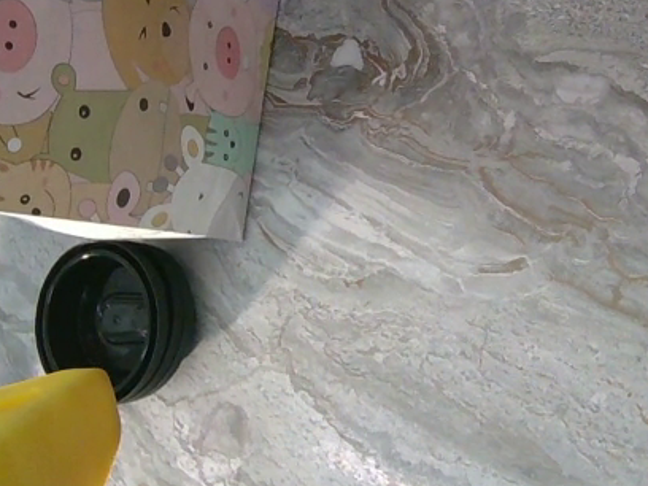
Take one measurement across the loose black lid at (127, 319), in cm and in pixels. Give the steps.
Physical size: about 9.5 cm
Opposite edges: (41, 285), (193, 346)
Size in pixels = sqrt((193 - 41)^2 + (346 - 285)^2) = 164 px
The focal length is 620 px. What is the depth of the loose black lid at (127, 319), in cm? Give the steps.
Depth = focal length * physical size / size in pixels = 620 * 9.5 / 164 = 35.9 cm
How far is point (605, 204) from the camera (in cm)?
28.2
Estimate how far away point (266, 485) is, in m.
0.32
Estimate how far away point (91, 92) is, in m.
0.26
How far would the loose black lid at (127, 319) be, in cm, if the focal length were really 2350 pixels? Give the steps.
Depth = focal length * physical size / size in pixels = 2350 * 9.5 / 164 = 136.1 cm
